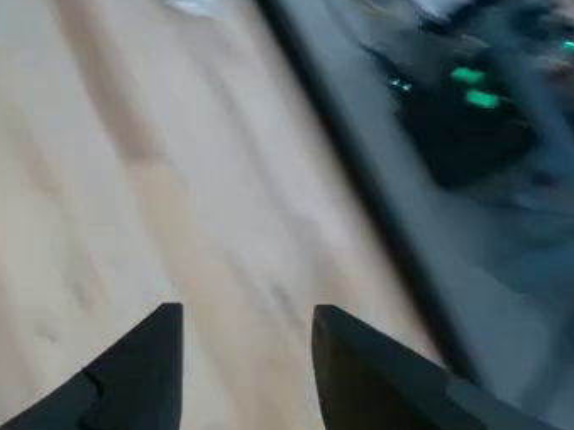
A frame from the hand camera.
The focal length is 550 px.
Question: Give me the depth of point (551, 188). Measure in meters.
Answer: 3.56 meters or so.

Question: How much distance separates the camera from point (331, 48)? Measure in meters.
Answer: Looks like 2.95 meters.

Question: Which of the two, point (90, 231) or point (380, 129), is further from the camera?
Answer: Point (380, 129) lies farther out.

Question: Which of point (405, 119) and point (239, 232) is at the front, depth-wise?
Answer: Point (239, 232) is nearer the lens.

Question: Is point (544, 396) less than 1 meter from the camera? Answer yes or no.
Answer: no

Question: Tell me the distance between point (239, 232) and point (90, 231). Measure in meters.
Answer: Around 0.11 meters.

